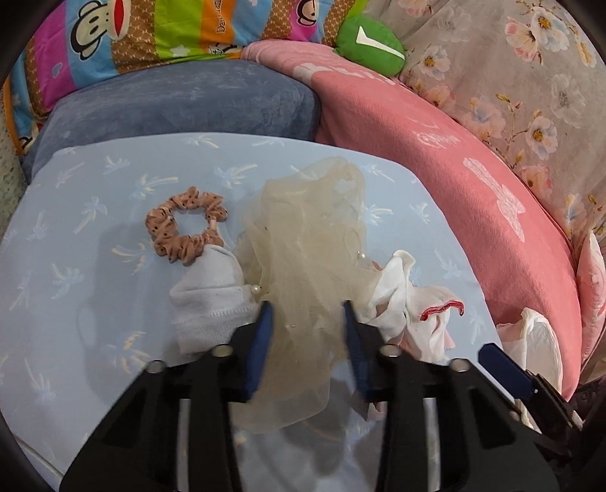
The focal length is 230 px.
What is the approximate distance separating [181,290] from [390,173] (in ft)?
1.089

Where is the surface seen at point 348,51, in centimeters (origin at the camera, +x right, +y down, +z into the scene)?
(18.1, -88.9, 76.5)

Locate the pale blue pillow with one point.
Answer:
(94,265)

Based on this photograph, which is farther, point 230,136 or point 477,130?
point 477,130

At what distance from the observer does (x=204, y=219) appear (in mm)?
194

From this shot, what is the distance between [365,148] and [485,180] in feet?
0.969

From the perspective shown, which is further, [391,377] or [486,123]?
[486,123]

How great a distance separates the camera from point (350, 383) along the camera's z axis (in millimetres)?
150

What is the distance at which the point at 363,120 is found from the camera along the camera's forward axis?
1.502 feet

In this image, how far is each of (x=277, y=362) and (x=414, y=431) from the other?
0.250ft

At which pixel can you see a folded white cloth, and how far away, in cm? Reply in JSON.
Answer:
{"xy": [212, 299], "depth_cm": 11.9}

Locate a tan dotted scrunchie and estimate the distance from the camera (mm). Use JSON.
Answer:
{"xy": [181, 230], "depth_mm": 181}

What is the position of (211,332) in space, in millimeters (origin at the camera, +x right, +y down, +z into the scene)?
(-54, 48, 116)

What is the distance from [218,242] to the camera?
178mm

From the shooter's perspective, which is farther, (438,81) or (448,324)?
(438,81)

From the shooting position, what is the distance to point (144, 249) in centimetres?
16.0

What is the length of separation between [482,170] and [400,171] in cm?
30.6

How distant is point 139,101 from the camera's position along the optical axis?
294 millimetres

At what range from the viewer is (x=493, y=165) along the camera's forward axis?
54.4cm

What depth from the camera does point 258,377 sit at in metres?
0.073
